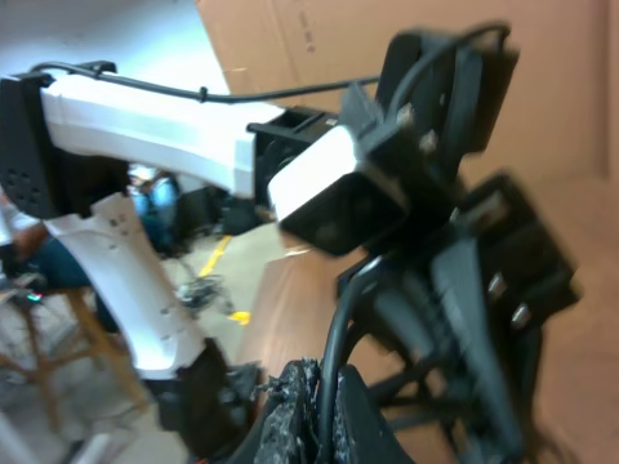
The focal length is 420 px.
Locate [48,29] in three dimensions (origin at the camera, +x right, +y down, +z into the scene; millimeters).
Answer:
(-2124, -1658, 3508)

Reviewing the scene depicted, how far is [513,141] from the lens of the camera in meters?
0.953

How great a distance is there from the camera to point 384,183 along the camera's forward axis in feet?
0.499

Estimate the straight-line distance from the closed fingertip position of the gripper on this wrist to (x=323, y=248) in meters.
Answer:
0.077

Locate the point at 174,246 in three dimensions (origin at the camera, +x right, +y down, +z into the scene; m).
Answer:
(-1.127, 0.124, 3.593)

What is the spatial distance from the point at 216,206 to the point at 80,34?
177.2 cm

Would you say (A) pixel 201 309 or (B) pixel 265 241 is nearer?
(A) pixel 201 309

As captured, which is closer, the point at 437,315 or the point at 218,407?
the point at 437,315

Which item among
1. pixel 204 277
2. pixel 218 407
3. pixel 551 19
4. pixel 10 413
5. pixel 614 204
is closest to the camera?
pixel 218 407

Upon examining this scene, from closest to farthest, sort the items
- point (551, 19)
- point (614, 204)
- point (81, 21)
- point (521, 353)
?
point (521, 353), point (614, 204), point (551, 19), point (81, 21)

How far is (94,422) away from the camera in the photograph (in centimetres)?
223.7

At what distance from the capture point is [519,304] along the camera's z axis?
0.173 metres

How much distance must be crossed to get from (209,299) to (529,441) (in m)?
2.956

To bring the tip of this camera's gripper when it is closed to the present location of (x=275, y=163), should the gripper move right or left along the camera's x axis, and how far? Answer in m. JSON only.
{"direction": "left", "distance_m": 0.026}

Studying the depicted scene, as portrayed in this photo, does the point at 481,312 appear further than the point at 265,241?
No

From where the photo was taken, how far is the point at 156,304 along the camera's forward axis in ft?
1.433

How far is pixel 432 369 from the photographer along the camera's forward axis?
150 millimetres

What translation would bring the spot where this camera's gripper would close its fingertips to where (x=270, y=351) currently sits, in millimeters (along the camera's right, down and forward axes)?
(-72, 170, 629)

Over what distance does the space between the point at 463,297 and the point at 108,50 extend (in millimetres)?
4116

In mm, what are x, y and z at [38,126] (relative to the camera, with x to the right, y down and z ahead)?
(-211, -82, 336)

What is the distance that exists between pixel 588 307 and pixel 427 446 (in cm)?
31.5

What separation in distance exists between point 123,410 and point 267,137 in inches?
95.19

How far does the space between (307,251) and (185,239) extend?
2839 millimetres

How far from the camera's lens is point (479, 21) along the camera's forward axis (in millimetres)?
856

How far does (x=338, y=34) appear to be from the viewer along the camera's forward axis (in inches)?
33.99

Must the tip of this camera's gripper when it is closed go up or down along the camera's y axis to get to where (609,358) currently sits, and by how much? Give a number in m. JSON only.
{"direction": "down", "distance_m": 0.119}

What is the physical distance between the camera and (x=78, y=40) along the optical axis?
353.6 centimetres
